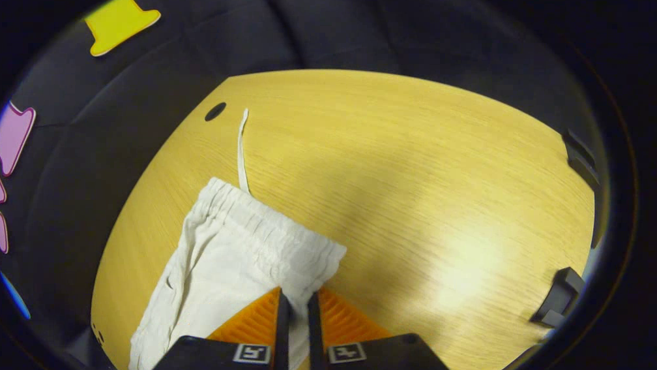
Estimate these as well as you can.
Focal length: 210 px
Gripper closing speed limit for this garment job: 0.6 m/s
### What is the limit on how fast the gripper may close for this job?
0.6 m/s

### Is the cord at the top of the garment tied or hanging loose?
Loose

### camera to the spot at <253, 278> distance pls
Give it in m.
Somewhere near 0.136m.

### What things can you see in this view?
White cloth garment, wooden table, orange-and-black gripper, black clips, colorful cutouts

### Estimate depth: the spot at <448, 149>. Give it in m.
About 0.160m from the camera.

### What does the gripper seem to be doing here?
It seems to be handling a white garment on a wooden table.

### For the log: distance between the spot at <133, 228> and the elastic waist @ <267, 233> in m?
My estimate is 0.297m.

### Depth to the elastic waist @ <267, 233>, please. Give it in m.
It's roughly 0.152m from the lens.

